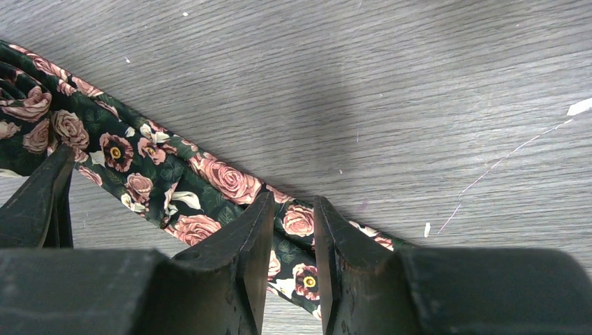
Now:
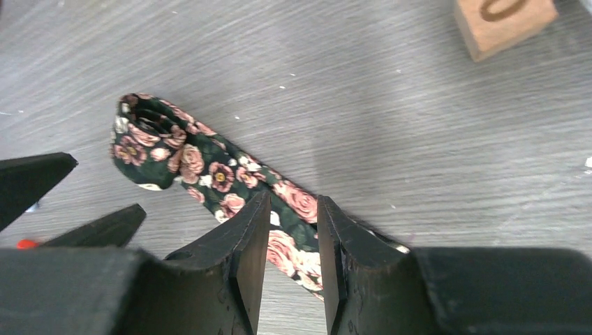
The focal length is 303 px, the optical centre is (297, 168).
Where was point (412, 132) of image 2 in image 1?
[363, 76]
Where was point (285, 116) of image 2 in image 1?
[194, 56]
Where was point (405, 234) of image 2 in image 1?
[356, 203]
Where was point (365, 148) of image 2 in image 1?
[304, 98]
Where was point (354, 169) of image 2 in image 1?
[292, 127]
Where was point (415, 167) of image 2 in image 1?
[366, 121]
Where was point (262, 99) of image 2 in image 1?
[159, 32]
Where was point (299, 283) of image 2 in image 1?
hidden
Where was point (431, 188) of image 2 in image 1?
[387, 147]
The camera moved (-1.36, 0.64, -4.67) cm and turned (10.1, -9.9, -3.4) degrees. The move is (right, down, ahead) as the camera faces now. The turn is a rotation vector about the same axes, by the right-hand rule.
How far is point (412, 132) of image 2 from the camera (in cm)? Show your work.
In image 1: (363, 76)
Lens distortion: small
Without the rotation = (363, 76) rotated by (-10.1, 9.9, 3.4) degrees = (421, 134)
Shift in x = 421 − 412 = 9 px, too small to triangulate
Estimated depth ≈ 18.3 cm
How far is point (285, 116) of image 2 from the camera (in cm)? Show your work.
In image 1: (194, 56)
Lens distortion: small
Without the rotation = (194, 56) rotated by (-10.1, 9.9, 3.4) degrees = (258, 113)
Shift in x = 258 − 285 = -27 px
Pixels from centre = 258 − 297 = -39 px
Depth = (focal length × move right − pixels from centre × move ahead) ÷ shift = (303 × (-1.36) − (-39) × (-4.67)) ÷ (-27) = (-412.08 − 182.13) ÷ (-27) = -594.21 ÷ (-27) = 22.0 cm
